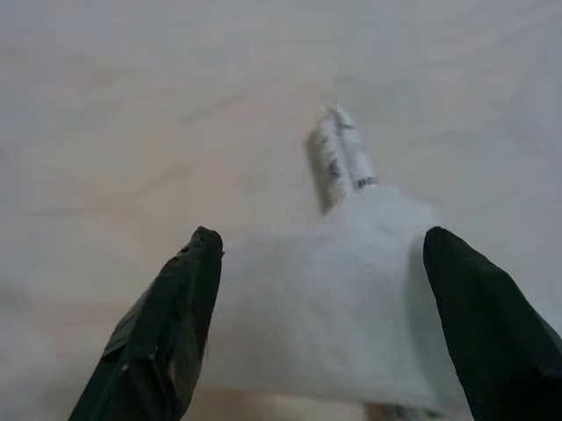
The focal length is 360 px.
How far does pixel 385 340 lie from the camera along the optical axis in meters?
0.10

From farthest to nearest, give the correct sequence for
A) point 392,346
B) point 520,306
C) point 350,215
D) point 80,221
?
point 80,221 → point 350,215 → point 392,346 → point 520,306

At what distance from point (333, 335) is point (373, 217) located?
0.129 feet

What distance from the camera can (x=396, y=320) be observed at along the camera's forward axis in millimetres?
97

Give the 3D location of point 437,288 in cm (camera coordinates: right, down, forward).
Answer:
(3.8, 2.0, 9.0)

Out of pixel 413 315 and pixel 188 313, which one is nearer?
pixel 188 313

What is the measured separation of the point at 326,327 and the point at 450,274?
35 mm

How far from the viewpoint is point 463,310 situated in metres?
0.08

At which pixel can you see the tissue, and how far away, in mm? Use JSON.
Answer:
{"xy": [329, 298], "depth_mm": 101}

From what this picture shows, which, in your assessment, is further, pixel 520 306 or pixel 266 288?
pixel 266 288

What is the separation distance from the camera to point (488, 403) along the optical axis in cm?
6.9

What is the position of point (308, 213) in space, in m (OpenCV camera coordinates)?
(0.010, 0.001, 0.142)

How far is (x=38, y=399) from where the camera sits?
115mm

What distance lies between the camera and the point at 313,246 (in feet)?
0.37

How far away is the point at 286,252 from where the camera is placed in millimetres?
117

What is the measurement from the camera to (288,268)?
11.1 centimetres
